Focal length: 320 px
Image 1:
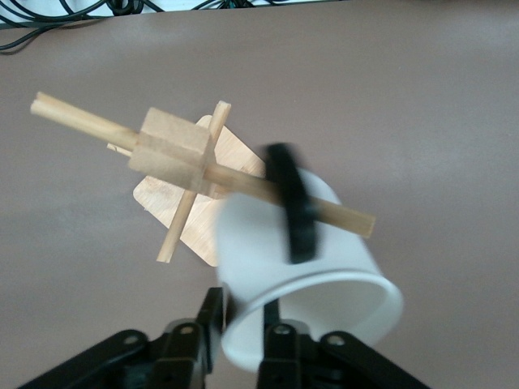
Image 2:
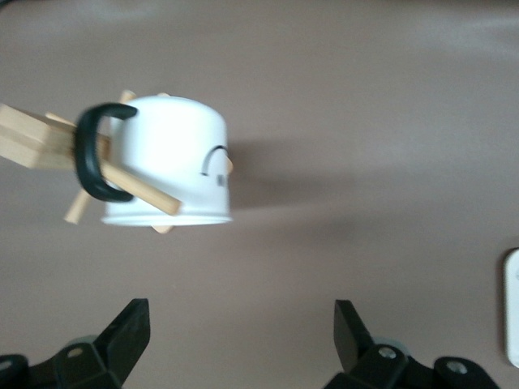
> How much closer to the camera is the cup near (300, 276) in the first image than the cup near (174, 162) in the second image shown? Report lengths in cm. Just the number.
8.0
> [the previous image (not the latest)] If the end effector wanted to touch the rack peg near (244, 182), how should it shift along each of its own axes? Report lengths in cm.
0.2 to the right, 7.1 up, 1.6 back
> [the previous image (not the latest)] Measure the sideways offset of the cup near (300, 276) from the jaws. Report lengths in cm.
2.7 to the right
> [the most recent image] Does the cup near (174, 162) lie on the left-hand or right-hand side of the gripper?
left
